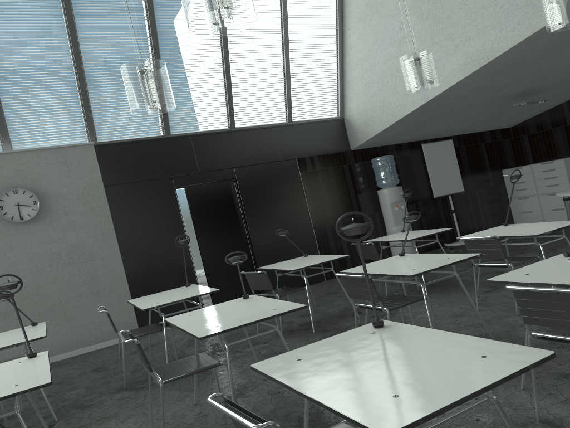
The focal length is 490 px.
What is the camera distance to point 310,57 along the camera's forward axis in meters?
7.76

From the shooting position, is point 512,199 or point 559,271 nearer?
point 559,271

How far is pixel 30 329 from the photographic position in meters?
4.30

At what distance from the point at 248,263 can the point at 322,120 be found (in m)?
2.65

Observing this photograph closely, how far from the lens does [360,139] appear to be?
8.01 metres

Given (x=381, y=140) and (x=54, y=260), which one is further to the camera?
(x=381, y=140)

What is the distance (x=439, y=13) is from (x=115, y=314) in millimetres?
5533

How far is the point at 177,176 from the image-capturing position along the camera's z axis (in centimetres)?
691

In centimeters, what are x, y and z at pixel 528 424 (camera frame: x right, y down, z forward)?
(120, 104, 243)

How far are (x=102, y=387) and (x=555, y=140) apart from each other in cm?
886

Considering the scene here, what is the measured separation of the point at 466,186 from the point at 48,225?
7.21m

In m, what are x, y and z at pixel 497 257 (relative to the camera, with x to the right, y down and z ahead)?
(1.82, 0.37, 4.24)

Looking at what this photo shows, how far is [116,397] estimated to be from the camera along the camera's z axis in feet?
13.5

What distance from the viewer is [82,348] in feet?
19.7

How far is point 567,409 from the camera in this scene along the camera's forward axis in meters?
2.50

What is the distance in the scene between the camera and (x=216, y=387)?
386 centimetres

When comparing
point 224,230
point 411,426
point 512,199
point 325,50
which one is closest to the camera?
point 411,426

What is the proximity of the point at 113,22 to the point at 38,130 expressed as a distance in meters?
1.66

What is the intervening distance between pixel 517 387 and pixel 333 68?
6.16 m

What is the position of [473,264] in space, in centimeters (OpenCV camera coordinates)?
(173, 46, 451)

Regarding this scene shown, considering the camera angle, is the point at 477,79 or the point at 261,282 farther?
the point at 477,79

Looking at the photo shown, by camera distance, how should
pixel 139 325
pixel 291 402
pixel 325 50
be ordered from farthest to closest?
pixel 325 50 → pixel 139 325 → pixel 291 402

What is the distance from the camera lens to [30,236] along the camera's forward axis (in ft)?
19.1
